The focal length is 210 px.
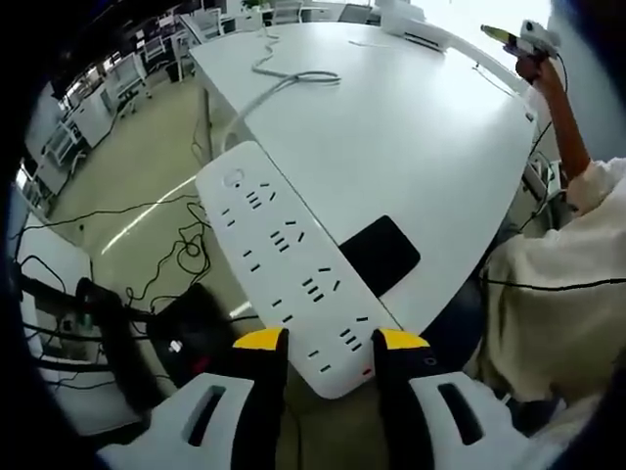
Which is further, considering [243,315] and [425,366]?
[243,315]

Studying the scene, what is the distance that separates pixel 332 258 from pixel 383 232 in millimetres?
55

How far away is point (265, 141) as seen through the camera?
0.200 m

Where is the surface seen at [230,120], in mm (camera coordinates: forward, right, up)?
(244, -141, 167)

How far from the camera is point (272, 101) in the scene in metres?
0.236

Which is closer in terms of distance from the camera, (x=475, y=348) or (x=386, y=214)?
(x=386, y=214)

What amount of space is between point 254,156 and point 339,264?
0.125 m

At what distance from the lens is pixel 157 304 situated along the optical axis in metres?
0.747

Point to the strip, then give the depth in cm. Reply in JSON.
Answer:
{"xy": [284, 264], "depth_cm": 13.8}

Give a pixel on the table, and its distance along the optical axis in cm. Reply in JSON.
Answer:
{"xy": [411, 127], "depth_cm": 23.6}

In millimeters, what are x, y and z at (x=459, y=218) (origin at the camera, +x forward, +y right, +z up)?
(183, 139, 17)

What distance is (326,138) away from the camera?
0.682 feet

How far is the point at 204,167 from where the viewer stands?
16.9cm

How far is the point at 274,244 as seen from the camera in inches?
5.63

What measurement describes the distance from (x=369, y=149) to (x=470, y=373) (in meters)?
0.414

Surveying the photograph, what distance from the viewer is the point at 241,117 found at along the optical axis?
8.41 inches

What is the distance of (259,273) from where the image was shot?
0.136 meters

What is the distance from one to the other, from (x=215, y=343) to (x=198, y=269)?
1.188 ft
